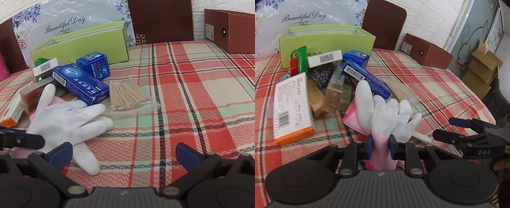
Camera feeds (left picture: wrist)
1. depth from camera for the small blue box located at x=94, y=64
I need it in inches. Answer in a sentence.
Seen from the camera, the small blue box located at x=94, y=64 lies at a depth of 12.9 in.
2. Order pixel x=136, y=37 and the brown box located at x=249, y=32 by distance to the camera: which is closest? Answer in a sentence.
Between pixel x=136, y=37 and the brown box located at x=249, y=32, the one closer to the camera is the brown box located at x=249, y=32.
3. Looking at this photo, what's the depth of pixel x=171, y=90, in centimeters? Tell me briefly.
In camera coordinates, pixel x=171, y=90 has a depth of 27.7 cm.
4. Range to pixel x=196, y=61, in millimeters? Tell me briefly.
The z-distance from the camera to pixel x=196, y=61 is 357 mm.
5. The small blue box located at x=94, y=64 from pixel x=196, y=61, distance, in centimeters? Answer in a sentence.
A straight line from the small blue box located at x=94, y=64 to pixel x=196, y=61 would be 24.1 cm long.
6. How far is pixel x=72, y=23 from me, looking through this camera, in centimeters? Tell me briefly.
Measured from the camera, pixel x=72, y=23 is 50.2 cm away.
